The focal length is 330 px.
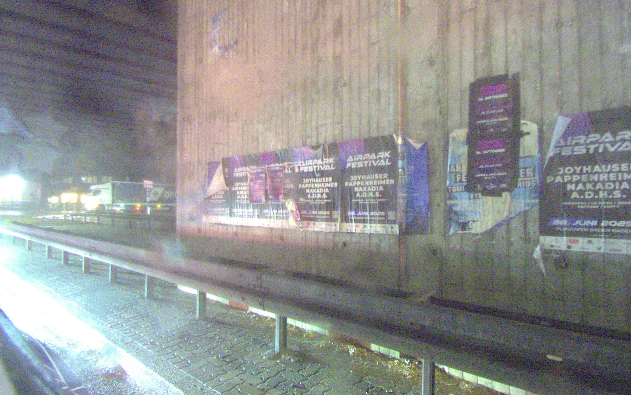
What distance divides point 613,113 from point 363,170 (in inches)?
66.0

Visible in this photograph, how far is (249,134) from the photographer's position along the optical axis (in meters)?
3.99

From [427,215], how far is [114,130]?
1768 cm

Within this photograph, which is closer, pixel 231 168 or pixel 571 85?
pixel 571 85

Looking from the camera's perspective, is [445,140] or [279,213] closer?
[445,140]

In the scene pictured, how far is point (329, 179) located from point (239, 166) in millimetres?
1368

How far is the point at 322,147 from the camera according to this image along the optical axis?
10.5 ft

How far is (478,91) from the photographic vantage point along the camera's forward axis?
2.39 m

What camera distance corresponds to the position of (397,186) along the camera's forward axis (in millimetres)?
2762

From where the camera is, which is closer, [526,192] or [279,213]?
[526,192]

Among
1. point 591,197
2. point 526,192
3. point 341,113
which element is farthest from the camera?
point 341,113

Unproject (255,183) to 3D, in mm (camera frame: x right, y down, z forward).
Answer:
(-650, -149, 3870)

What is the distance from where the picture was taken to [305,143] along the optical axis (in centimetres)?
341

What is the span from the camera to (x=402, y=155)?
2.76m

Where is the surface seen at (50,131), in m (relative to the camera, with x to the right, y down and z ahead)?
(-13.10, -3.19, 16.52)

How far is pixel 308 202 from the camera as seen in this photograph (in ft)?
11.1

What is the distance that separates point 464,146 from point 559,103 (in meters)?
0.61

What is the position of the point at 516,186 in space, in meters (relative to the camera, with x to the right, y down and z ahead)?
(1.38, -0.07, 2.21)

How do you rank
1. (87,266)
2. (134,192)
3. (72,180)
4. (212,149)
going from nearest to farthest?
(212,149) < (87,266) < (134,192) < (72,180)

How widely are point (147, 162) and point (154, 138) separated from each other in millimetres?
15619

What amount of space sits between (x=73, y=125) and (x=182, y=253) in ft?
36.3

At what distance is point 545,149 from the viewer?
83.5 inches

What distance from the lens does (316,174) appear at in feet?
10.9
